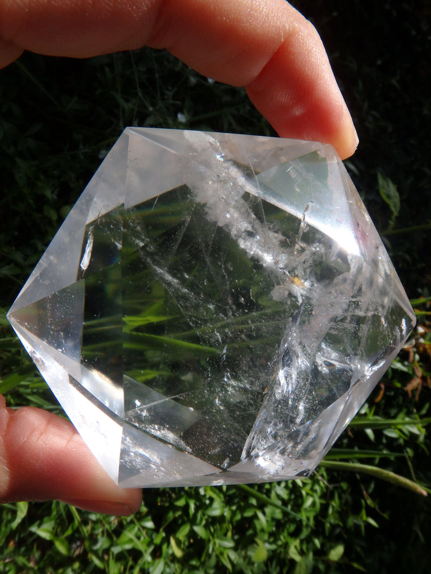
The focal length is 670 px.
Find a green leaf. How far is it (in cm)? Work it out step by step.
Position in the image: (389, 193)
Opposite edges: (379, 171), (398, 214)
Span in pixels = √((398 − 379)² + (214 − 171)²) = 47 px
True span ≈ 2.0 cm
Depth = focal length × true span / span in pixels = 670 × 2.0 / 47 = 28.5 cm
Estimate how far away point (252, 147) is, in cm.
21.2
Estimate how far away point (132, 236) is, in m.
0.198
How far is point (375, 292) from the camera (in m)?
0.204
